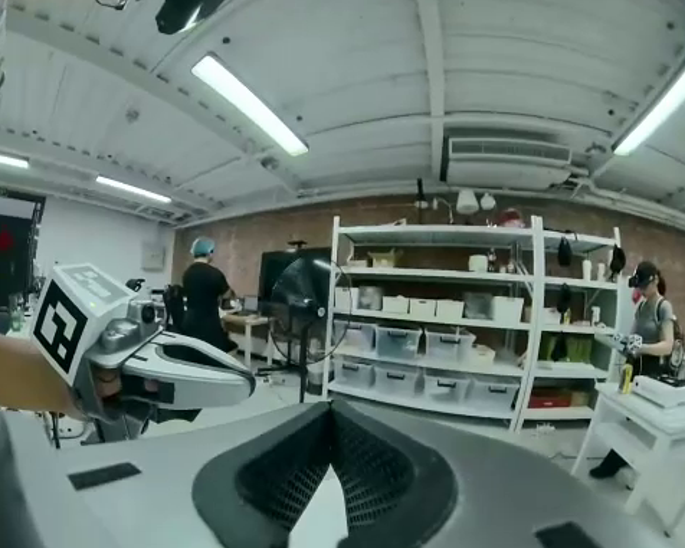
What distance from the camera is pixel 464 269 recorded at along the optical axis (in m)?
2.432

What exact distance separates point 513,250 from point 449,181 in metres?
1.099

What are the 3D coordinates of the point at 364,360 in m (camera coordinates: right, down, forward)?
(0.241, 0.901, 2.165)

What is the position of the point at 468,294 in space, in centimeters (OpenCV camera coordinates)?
(116.7, 16.7, 187.2)

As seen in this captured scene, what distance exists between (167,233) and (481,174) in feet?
21.083

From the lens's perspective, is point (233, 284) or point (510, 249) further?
point (233, 284)

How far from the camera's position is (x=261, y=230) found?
3638 mm

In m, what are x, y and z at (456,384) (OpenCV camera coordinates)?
(1.075, 0.998, 1.741)

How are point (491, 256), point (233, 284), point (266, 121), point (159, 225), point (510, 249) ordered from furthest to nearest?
point (159, 225) > point (233, 284) > point (510, 249) > point (491, 256) > point (266, 121)

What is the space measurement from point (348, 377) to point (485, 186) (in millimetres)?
2763

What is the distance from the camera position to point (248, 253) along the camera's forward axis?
3.676 meters

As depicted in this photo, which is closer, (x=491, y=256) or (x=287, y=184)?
(x=491, y=256)

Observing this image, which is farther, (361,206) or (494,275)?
(361,206)

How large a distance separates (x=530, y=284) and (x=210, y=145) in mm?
3858

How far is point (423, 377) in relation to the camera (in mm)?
1892

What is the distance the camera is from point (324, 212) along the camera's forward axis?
3215 mm

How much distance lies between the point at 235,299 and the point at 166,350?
3.622 m

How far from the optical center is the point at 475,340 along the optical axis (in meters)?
2.247

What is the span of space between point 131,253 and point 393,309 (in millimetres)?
5692

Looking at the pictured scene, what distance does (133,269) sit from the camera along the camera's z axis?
3.832 m

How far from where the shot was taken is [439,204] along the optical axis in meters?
2.387

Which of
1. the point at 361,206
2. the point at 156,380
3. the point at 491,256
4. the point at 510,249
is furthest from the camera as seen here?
the point at 361,206

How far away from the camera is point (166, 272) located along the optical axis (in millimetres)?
4567
